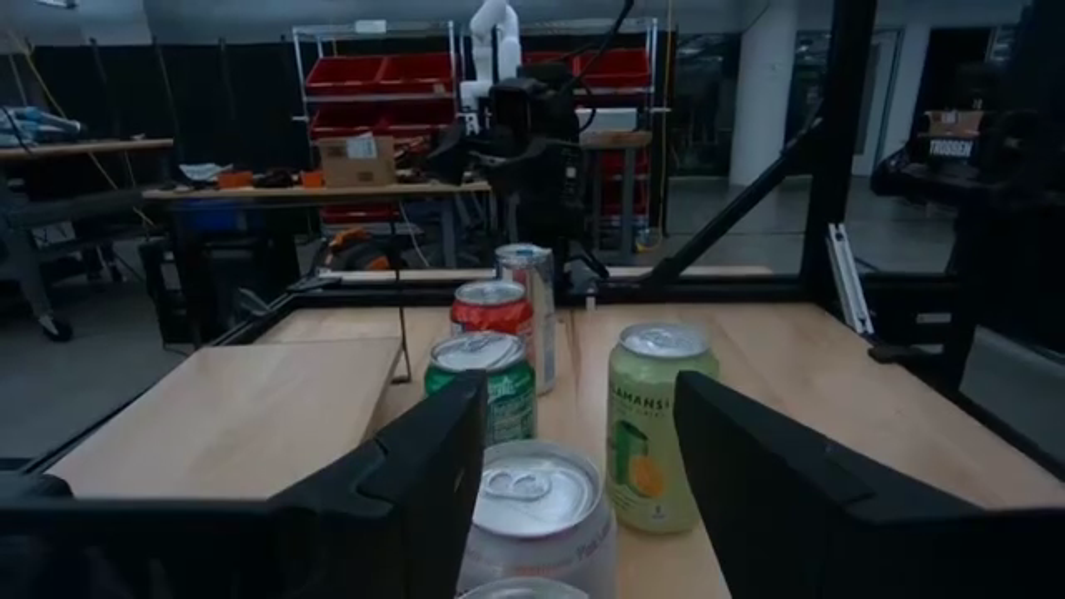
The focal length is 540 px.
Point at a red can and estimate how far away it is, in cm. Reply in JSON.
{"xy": [493, 308], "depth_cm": 39.5}
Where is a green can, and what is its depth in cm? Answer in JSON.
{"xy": [659, 350], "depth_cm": 30.2}
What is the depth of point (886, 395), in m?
0.487
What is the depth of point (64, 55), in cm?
383.3
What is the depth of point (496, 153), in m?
0.579
